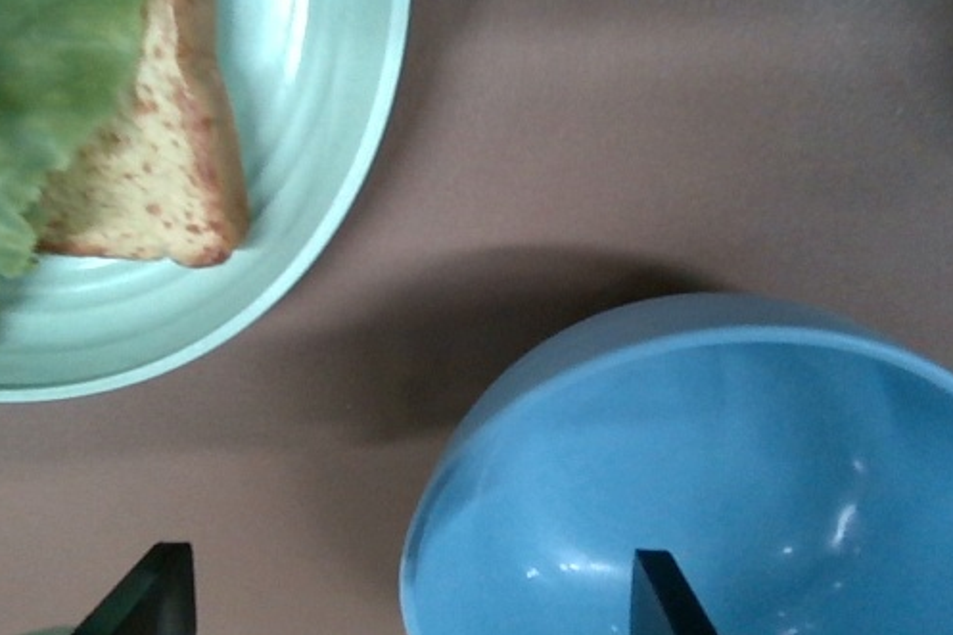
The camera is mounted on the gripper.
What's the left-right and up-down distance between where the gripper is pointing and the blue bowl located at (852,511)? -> 0.112 metres right, 0.007 metres up
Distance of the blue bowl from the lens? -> 0.192 metres
